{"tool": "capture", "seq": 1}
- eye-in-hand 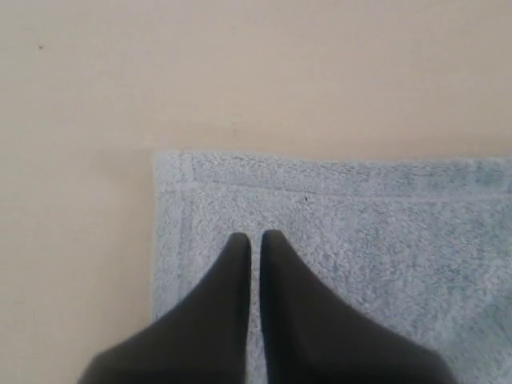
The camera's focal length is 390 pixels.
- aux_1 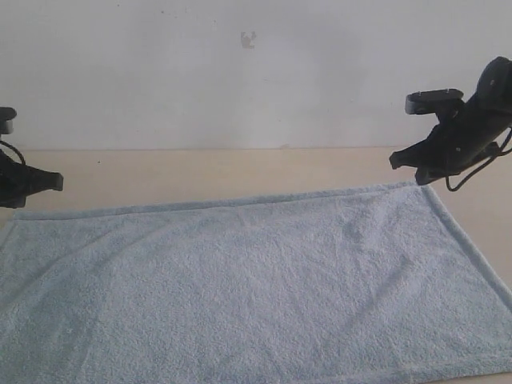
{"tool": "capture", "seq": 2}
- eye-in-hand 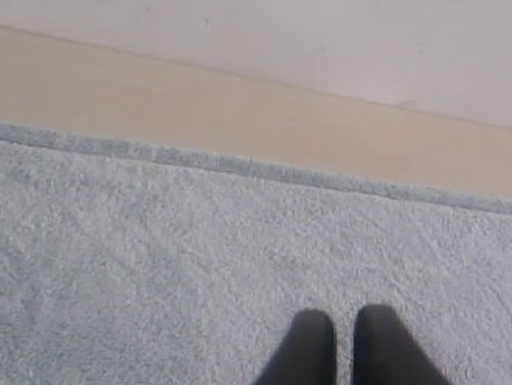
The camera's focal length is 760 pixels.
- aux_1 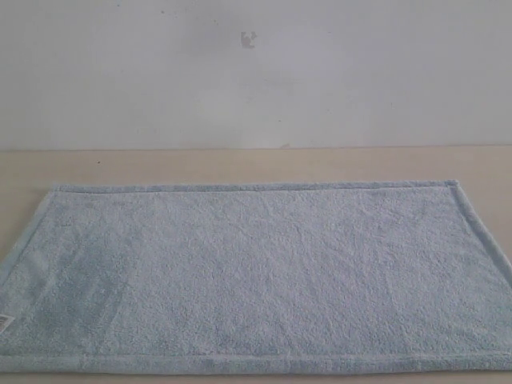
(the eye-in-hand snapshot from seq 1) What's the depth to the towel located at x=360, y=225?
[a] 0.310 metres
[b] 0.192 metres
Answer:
b
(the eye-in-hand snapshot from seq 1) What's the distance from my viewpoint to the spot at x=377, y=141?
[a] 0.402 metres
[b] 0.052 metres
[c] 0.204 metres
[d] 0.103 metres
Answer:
c
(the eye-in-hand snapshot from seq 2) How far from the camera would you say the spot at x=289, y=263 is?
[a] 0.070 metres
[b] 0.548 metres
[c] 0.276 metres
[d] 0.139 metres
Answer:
b
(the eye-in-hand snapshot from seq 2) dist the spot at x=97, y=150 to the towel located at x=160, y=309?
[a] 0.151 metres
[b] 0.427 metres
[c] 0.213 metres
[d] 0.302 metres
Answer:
a
